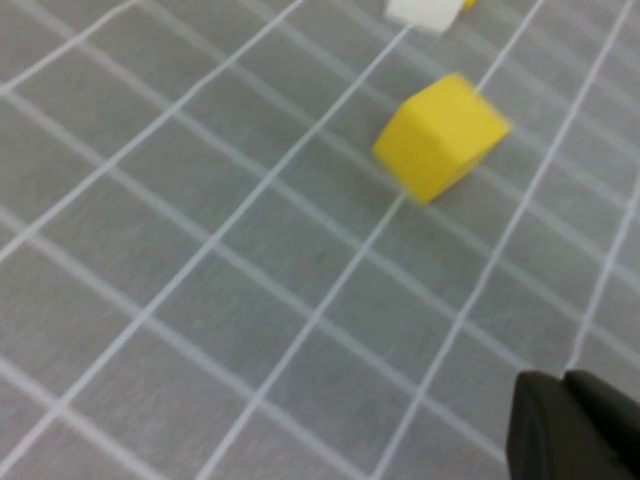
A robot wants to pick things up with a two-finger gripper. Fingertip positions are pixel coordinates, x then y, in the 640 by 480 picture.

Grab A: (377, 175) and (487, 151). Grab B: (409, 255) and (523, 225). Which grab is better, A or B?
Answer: A

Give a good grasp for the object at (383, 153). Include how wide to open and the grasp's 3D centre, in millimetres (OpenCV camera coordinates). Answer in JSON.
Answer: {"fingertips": [[389, 110], [469, 197]], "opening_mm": 53, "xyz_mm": [50, -45, 272]}

